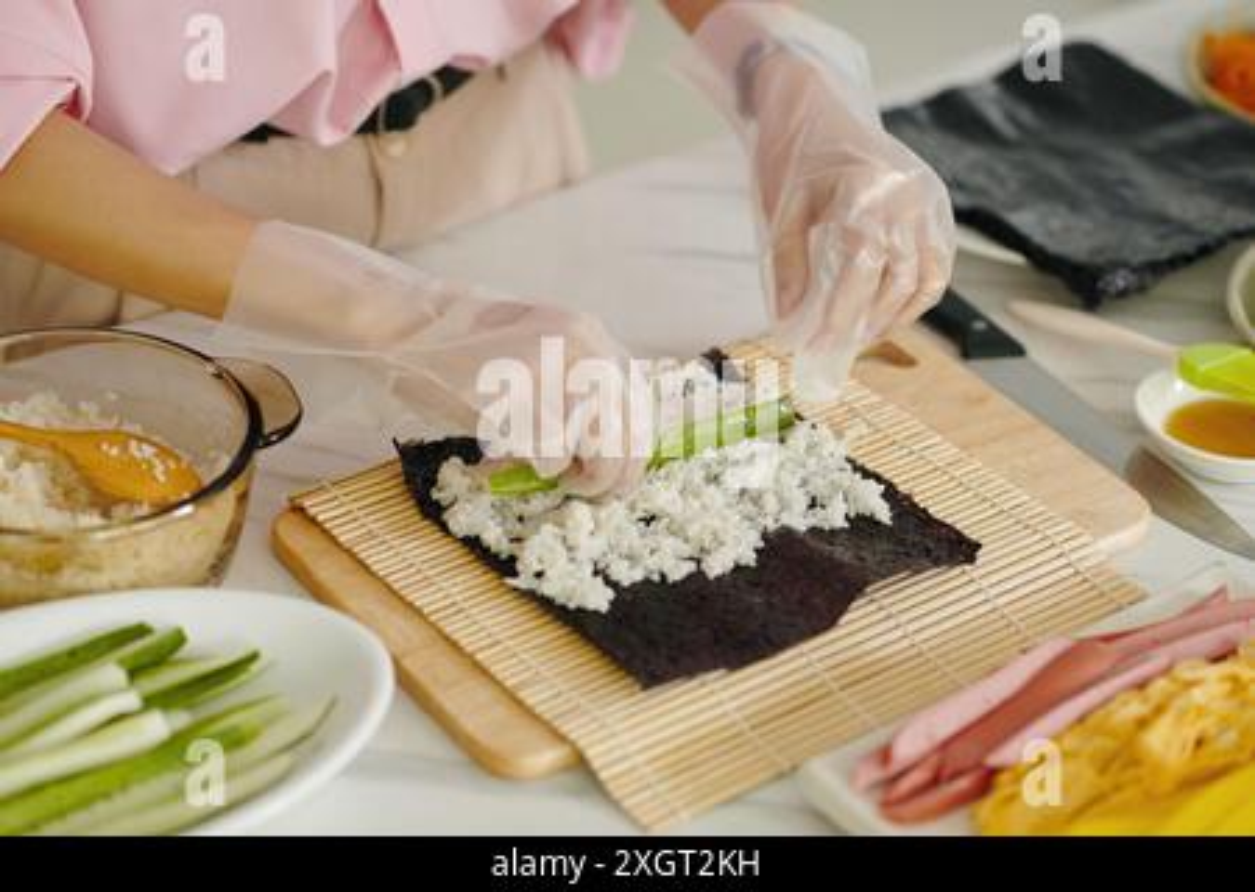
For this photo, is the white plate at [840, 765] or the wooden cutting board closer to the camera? The white plate
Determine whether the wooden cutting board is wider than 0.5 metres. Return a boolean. False
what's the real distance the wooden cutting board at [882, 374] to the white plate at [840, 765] 0.34 metres
